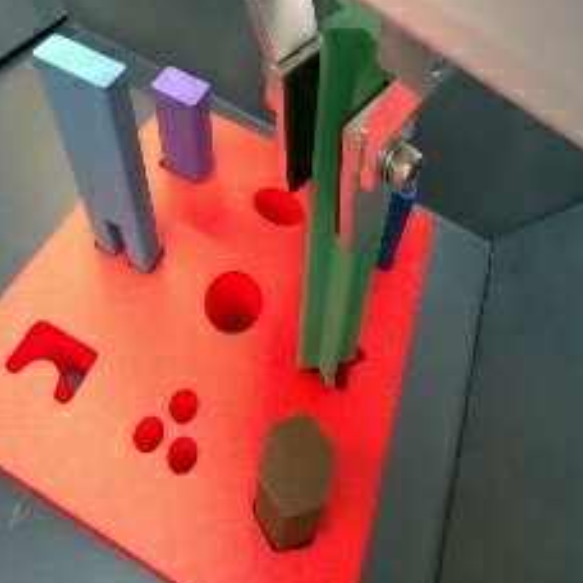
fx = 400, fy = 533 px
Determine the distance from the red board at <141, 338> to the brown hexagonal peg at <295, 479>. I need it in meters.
0.122 m
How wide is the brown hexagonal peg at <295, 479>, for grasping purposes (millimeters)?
29 mm
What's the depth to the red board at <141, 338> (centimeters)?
23.0 cm
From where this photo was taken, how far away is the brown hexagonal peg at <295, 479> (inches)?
6.1 in
